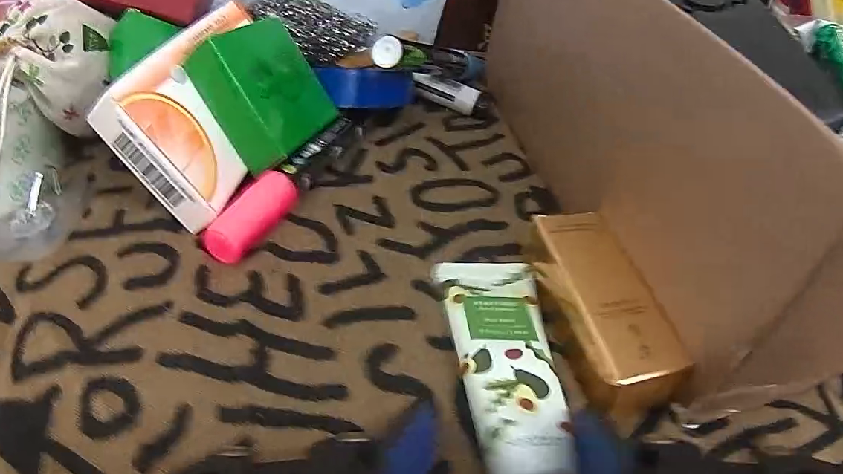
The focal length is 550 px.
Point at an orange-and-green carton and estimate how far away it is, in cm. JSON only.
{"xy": [210, 128], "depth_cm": 19.5}
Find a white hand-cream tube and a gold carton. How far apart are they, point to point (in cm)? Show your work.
White hand-cream tube: at (511, 374), depth ≈ 17.3 cm
Gold carton: at (612, 314), depth ≈ 19.1 cm
Difference in the image plane ≈ 3.9 cm
Depth difference = 19.1 − 17.3 = 1.8 cm
Total distance = √(difference in the image plane² + depth difference²) = √(3.9² + 1.8²) = 4.3 cm
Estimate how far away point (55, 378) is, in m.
0.131
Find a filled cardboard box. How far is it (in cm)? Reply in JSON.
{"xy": [701, 166], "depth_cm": 17.0}
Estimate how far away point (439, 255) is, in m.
0.219
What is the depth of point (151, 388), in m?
0.142
